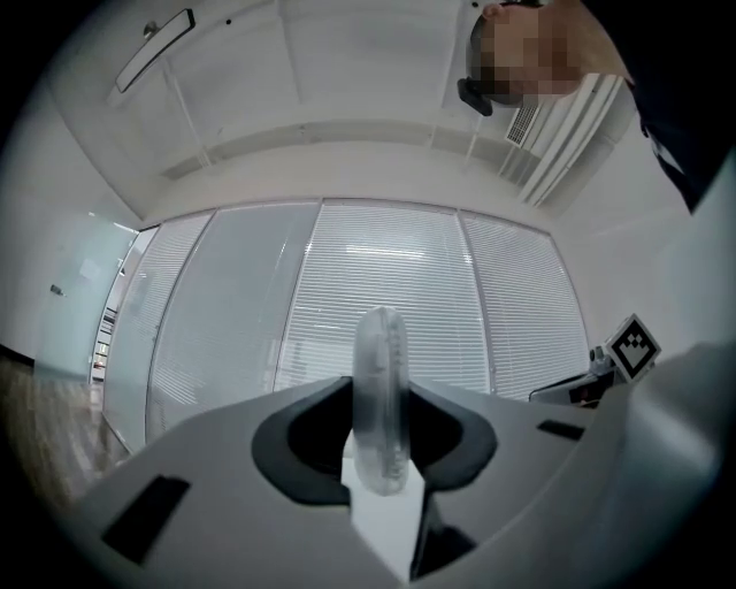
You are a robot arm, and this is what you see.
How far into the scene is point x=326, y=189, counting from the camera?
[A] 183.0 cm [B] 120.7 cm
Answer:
[B] 120.7 cm
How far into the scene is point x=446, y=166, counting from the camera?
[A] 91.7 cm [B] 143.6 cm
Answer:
[B] 143.6 cm
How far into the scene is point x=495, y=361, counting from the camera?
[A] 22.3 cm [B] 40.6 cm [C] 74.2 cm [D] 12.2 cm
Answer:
[C] 74.2 cm
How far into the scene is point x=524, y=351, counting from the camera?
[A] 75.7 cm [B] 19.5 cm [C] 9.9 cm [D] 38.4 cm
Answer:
[A] 75.7 cm
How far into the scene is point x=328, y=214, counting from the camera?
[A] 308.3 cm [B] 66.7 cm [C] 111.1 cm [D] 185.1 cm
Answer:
[C] 111.1 cm
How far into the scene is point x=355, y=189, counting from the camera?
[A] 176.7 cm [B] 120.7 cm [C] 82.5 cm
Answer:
[B] 120.7 cm
